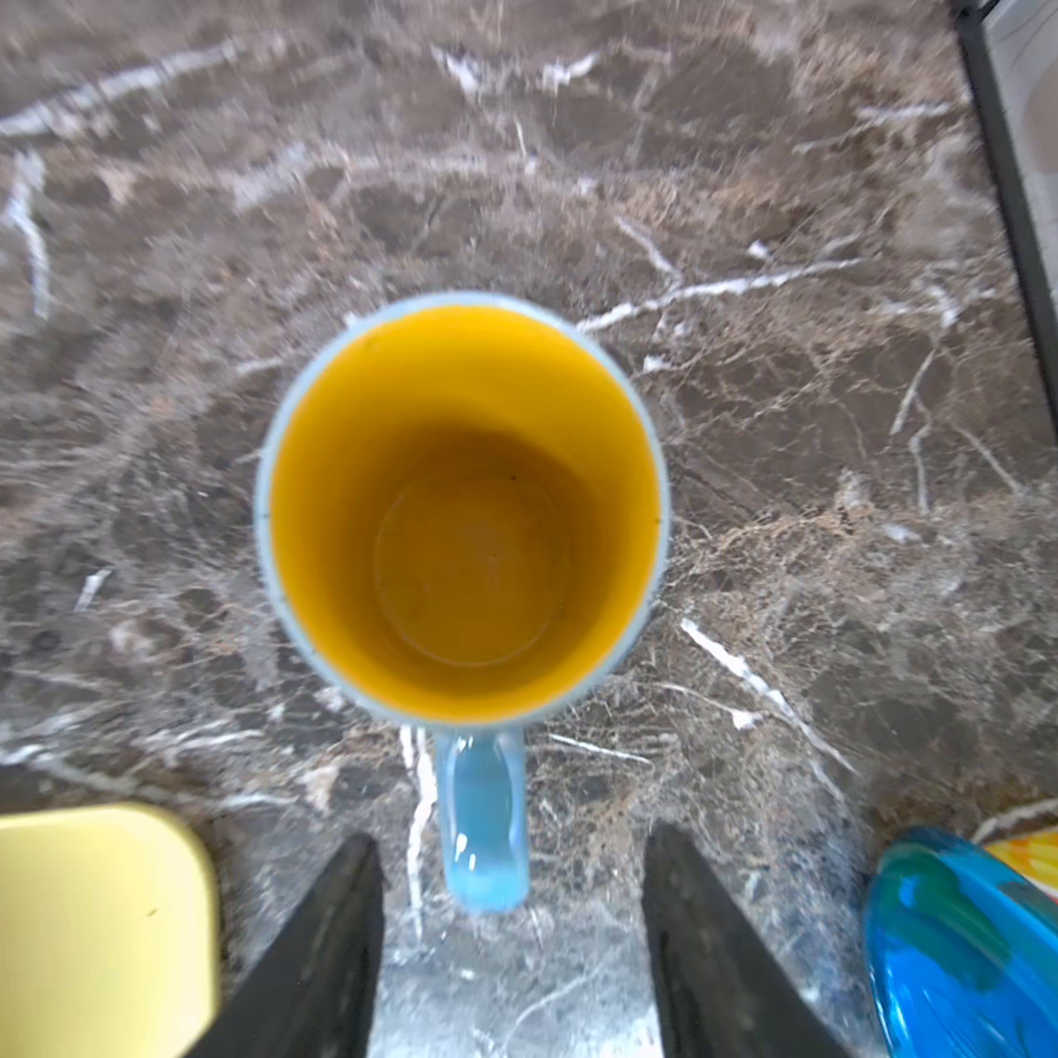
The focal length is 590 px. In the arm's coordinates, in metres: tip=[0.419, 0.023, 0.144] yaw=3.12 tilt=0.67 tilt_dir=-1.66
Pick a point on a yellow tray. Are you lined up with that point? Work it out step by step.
Yellow tray: pixel (18, 935)
Going straight down, the gripper lands at: (500, 814)
Error right in the picture ≈ -0.158 m
Error up in the picture ≈ -0.055 m
Picture right, in the arm's axes = (cos(yaw), sin(yaw)) = (cos(3.12), sin(3.12)) = (-1.000, 0.022)
Picture up, in the arm's axes = (-sin(yaw), cos(yaw)) = (-0.022, -1.000)
Move = error right × picture right + error up × picture up = -0.158 × (-1.000, 0.022) + (-0.055) × (-0.022, -1.000) = (0.159, 0.052) m
Target = tip + move = (0.419, 0.023) + (0.159, 0.052) = (0.578, 0.075) m
Length of the move = √(0.159² + 0.052²) = 0.167 m
Lined up (within 0.02 m)? 0.167 ≥ 0.02, so no
